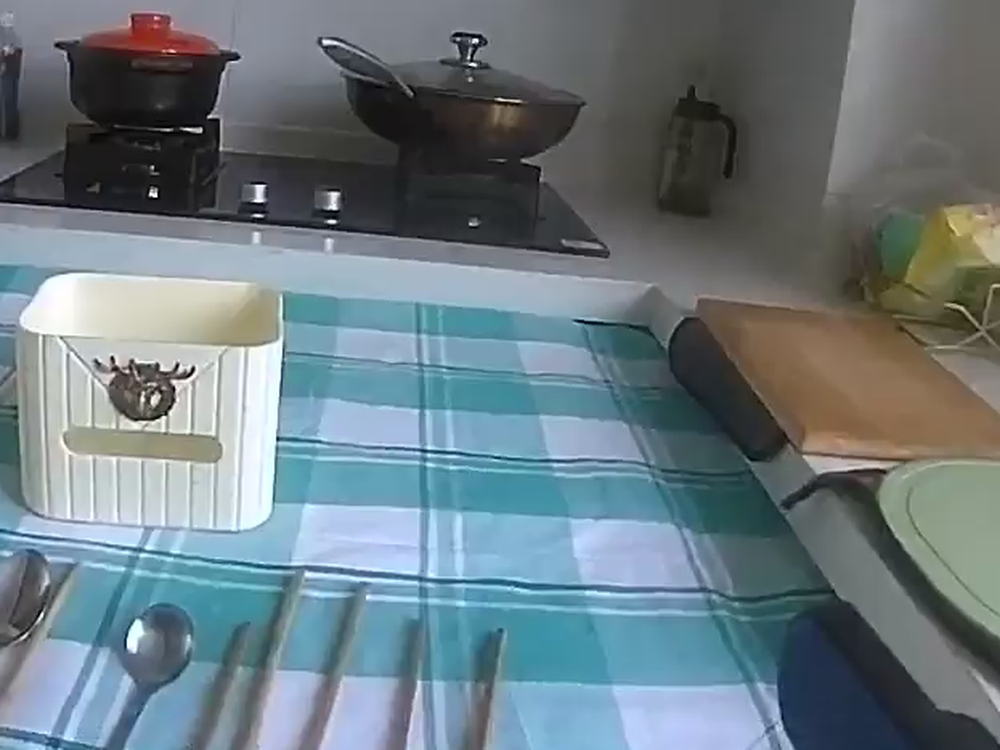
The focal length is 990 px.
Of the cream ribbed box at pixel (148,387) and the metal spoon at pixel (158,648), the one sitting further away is the cream ribbed box.
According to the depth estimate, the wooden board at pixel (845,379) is 74 centimetres from the camera.
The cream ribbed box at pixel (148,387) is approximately 16 centimetres in width.
